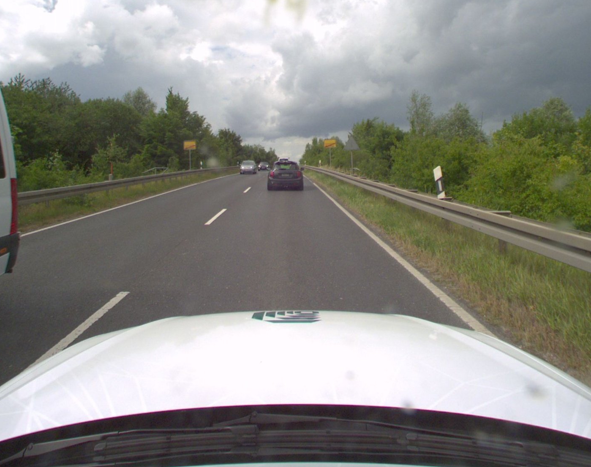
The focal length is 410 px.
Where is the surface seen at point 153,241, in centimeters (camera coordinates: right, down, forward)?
(-268, 13, 779)

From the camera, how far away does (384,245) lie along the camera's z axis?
286 inches

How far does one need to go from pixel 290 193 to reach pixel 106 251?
12283mm

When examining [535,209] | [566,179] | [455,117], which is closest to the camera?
[535,209]

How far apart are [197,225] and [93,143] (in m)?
34.8

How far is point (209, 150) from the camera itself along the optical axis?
5438 cm

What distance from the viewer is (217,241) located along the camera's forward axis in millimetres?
7713

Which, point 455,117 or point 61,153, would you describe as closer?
point 61,153

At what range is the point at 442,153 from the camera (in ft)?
42.5

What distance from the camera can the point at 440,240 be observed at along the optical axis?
22.3 ft

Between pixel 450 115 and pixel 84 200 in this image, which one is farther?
pixel 450 115

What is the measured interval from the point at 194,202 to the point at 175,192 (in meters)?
4.06

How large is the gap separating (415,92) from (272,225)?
29290 millimetres

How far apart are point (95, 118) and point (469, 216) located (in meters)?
37.0

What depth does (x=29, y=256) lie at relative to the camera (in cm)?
449

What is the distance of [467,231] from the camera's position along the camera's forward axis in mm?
7212

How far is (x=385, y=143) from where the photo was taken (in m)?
34.1

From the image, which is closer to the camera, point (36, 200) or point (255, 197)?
point (36, 200)

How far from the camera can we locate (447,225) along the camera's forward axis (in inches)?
302

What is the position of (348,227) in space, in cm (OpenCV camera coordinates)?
(114, -17, 916)

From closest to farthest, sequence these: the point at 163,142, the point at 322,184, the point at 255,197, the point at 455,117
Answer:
the point at 255,197 → the point at 322,184 → the point at 455,117 → the point at 163,142

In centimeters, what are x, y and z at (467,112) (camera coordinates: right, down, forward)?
(1291, -901, 3024)

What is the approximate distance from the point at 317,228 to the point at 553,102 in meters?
20.2
